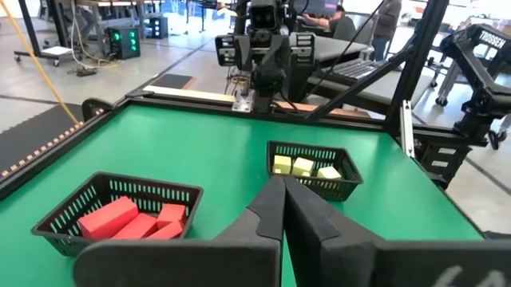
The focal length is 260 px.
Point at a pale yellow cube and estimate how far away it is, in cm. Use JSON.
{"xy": [325, 171], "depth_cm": 47.1}
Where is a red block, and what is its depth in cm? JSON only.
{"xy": [104, 222], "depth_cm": 31.9}
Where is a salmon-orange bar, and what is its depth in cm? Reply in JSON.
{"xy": [172, 212], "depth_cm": 34.6}
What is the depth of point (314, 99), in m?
0.957
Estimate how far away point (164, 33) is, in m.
5.231
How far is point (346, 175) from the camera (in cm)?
47.5
